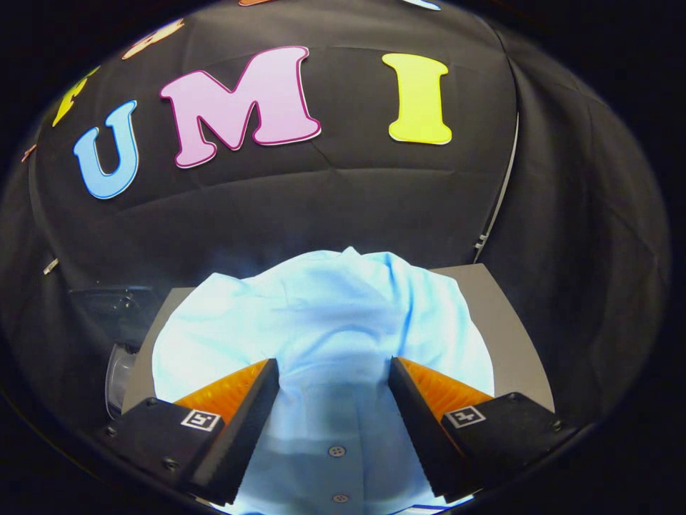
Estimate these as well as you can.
Between the light blue shirt at (322,315) and the surface at (228,194), the nearer to the camera turns out to be the light blue shirt at (322,315).
Straight-line distance, the light blue shirt at (322,315) to the grey table at (504,329): 0.16 m.
The straight-line distance between the surface at (386,323) and the surface at (195,305) is 0.18 m.
Between the surface at (266,212) and the grey table at (504,329), the one that lies farther from the camera is the surface at (266,212).
When the surface at (201,400) and the surface at (361,410) are compared by camera distance, the farther is the surface at (361,410).
The 3D distance between the surface at (305,231) and the surface at (266,212) comes to 0.11 m.
